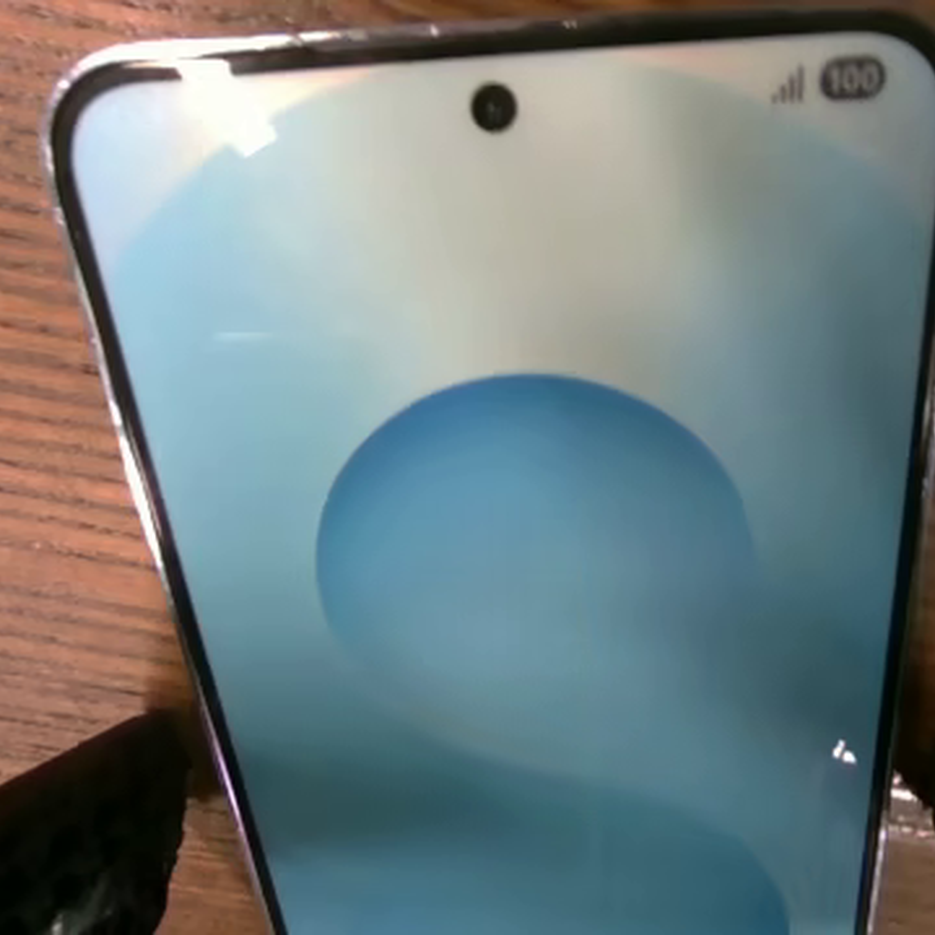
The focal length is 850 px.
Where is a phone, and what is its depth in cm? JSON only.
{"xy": [520, 268], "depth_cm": 6.8}
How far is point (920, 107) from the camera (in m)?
0.069
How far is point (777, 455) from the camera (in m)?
0.077
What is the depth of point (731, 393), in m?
0.074
